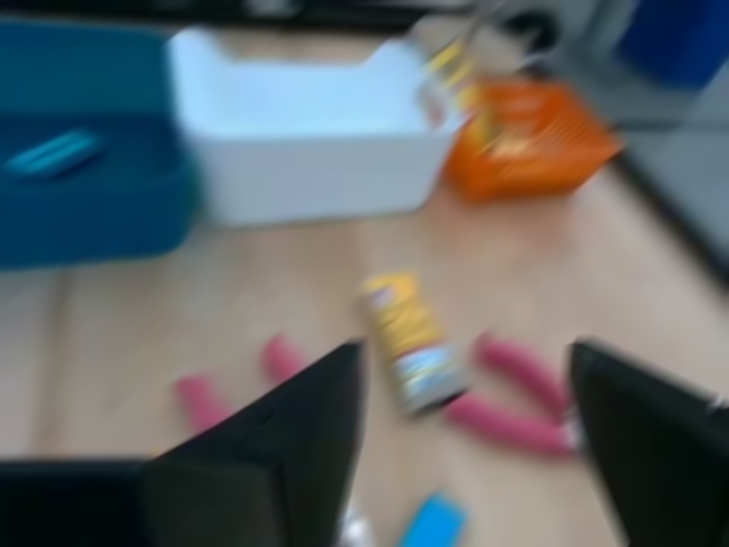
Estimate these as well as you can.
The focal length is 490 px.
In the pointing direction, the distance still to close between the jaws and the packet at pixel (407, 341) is 6.8 in.
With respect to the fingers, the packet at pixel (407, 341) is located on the left.
